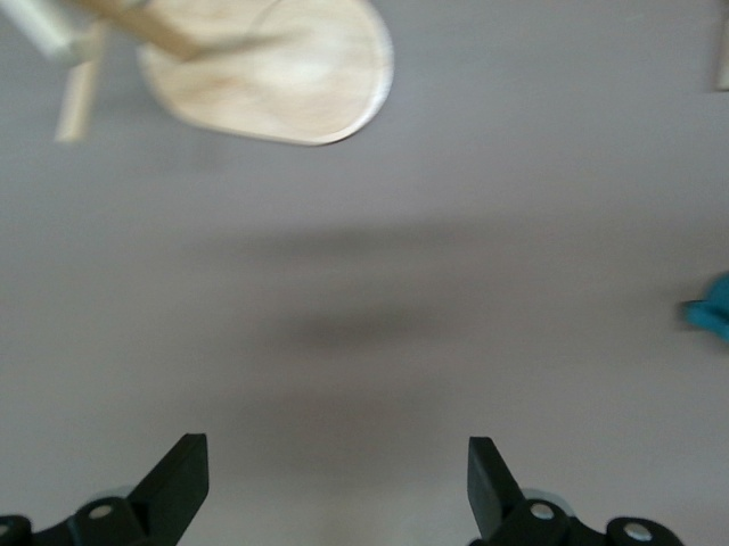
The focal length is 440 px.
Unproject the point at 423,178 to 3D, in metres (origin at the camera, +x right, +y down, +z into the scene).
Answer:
(0.054, -0.097, 0.431)

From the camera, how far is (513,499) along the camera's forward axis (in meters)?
0.113

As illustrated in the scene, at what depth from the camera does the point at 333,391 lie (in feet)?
1.610

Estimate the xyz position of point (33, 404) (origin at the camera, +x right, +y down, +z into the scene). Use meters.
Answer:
(-0.371, 0.141, 0.485)

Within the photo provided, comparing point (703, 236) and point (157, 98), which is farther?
point (703, 236)

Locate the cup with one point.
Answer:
[713, 313]

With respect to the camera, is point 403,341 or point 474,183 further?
point 403,341

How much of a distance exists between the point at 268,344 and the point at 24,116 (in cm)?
31.4

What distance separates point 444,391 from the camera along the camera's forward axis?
19.47 inches

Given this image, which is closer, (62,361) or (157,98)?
(157,98)

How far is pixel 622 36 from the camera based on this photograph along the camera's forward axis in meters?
0.402

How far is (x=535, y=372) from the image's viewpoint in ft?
1.612

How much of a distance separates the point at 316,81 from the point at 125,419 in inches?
16.41

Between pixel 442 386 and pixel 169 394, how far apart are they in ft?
0.996

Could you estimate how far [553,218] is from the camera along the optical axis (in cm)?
44.6

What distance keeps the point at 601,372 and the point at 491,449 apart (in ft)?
1.396

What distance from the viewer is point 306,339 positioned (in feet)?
1.552

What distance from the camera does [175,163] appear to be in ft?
1.382
